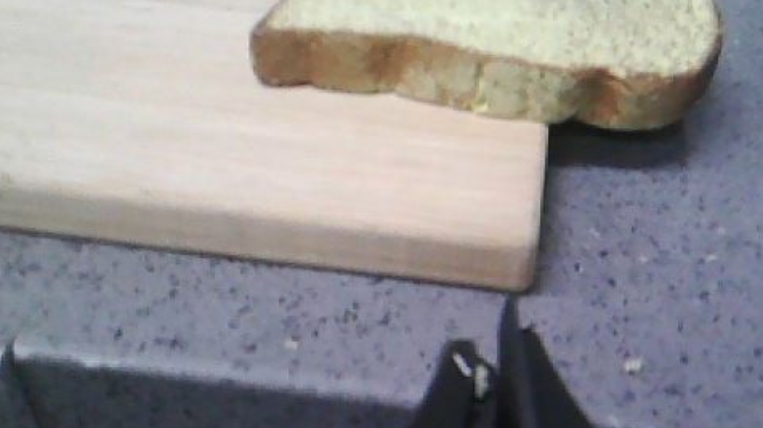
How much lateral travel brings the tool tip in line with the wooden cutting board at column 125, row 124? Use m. 0.104 m left.
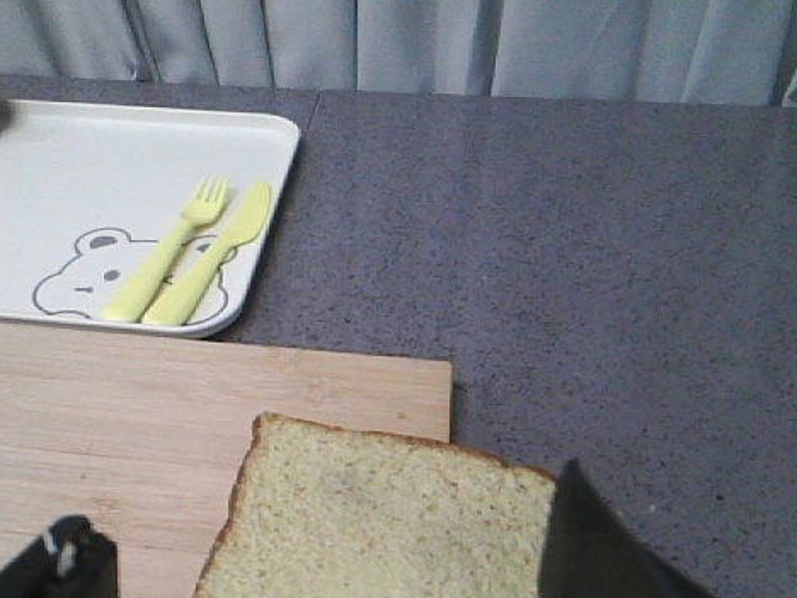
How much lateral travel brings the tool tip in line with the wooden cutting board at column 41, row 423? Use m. 0.131 m left.
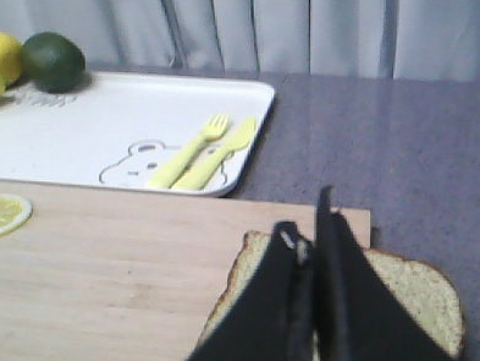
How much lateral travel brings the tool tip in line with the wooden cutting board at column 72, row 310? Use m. 0.145 m left.
